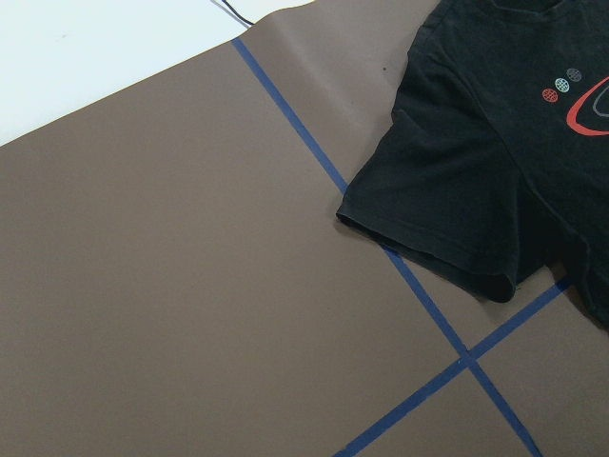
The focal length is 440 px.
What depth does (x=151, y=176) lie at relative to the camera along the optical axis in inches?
16.67

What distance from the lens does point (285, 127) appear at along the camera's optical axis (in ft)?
1.482

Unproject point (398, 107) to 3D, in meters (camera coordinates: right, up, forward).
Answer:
(0.098, 0.131, 0.467)

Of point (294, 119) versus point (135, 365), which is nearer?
point (135, 365)

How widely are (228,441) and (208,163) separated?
0.820 feet

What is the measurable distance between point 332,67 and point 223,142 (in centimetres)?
14.8

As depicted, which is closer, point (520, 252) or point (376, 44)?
point (520, 252)

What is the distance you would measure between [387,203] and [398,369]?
0.154 metres

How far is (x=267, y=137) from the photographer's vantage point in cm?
44.6

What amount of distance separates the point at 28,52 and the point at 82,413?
47.4cm

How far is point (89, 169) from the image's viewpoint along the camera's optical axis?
42.1 centimetres

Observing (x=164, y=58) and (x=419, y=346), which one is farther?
(x=164, y=58)

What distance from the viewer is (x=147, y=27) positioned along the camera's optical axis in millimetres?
602

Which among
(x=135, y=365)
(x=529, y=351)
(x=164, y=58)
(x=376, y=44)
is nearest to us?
(x=135, y=365)

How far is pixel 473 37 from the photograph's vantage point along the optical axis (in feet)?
1.644

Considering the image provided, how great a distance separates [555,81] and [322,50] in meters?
0.264

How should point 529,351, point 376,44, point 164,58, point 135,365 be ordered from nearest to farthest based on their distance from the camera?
point 135,365
point 529,351
point 376,44
point 164,58

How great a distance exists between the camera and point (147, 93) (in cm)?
45.1

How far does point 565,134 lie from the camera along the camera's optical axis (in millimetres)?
473

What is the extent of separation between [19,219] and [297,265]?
0.839ft

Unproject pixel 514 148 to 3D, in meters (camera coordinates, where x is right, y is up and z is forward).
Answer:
(0.218, 0.086, 0.460)

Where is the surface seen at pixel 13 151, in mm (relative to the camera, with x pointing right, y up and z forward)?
(-278, 76, 421)

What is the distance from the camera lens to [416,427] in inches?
14.58
